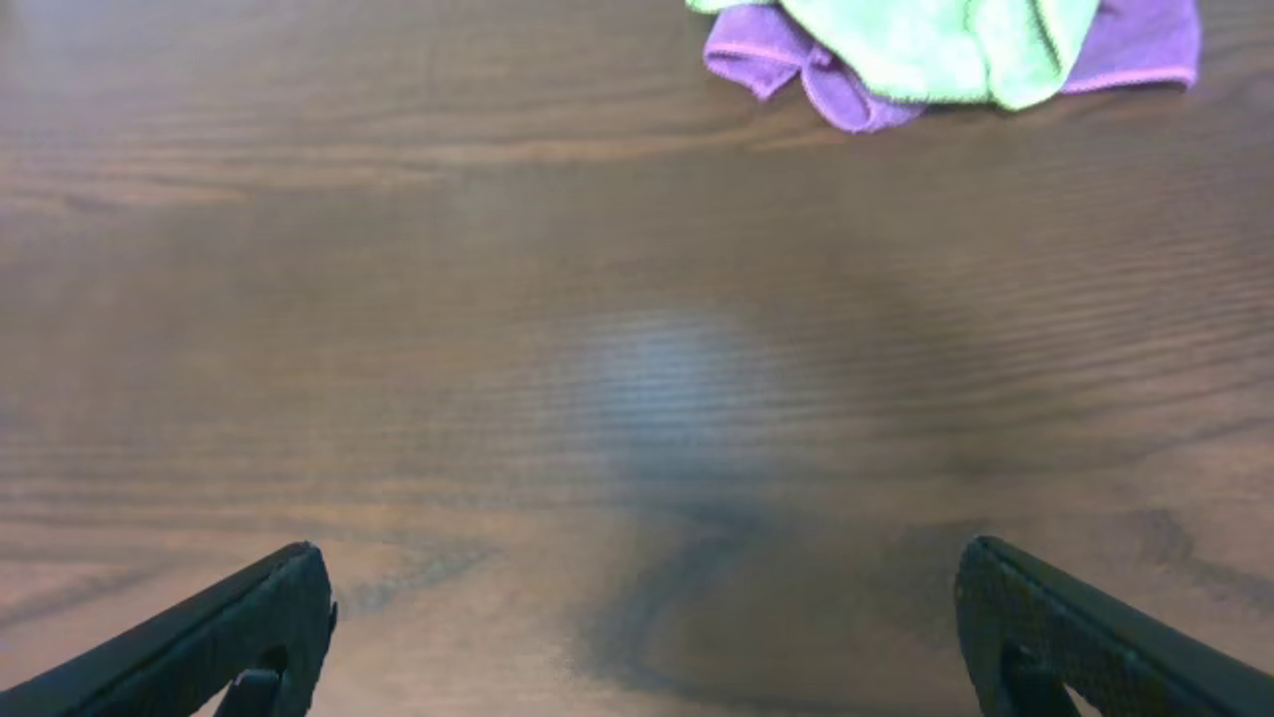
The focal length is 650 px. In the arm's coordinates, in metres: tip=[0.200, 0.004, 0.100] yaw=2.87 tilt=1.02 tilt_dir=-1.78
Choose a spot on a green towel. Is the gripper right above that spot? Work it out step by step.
Green towel: at (936, 50)
Spot straight below the gripper: (668, 686)
Offset right in the image ≈ 0.121 m
Offset up in the image ≈ 0.235 m
Image right, in the arm's axes = (cos(yaw), sin(yaw)) = (cos(2.87), sin(2.87)) = (-0.963, 0.268)
Image up, in the arm's axes = (-sin(yaw), cos(yaw)) = (-0.268, -0.963)
Move = offset right × image right + offset up × image up = 0.121 × (-0.963, 0.268) + 0.235 × (-0.268, -0.963) = (-0.180, -0.194) m
Goal = tip + move = (0.200, 0.004) + (-0.180, -0.194) = (0.020, -0.190) m
Distance to move = √((-0.180)² + (-0.194)²) = 0.265 m
Lined up (within 0.02 m)? 0.265 ≥ 0.02, so no
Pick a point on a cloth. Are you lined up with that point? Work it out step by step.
Cloth: at (1143, 42)
Spot straight below the gripper: (668, 686)
Offset right in the image ≈ 0.225 m
Offset up in the image ≈ 0.259 m
Image right, in the arm's axes = (cos(yaw), sin(yaw)) = (cos(2.87), sin(2.87)) = (-0.963, 0.268)
Image up, in the arm's axes = (-sin(yaw), cos(yaw)) = (-0.268, -0.963)
Move = offset right × image right + offset up × image up = 0.225 × (-0.963, 0.268) + 0.259 × (-0.268, -0.963) = (-0.286, -0.189) m
Goal = tip + move = (0.200, 0.004) + (-0.286, -0.189) = (-0.086, -0.185) m
Distance to move = √((-0.286)² + (-0.189)²) = 0.343 m
Lined up (within 0.02 m)? 0.343 ≥ 0.02, so no
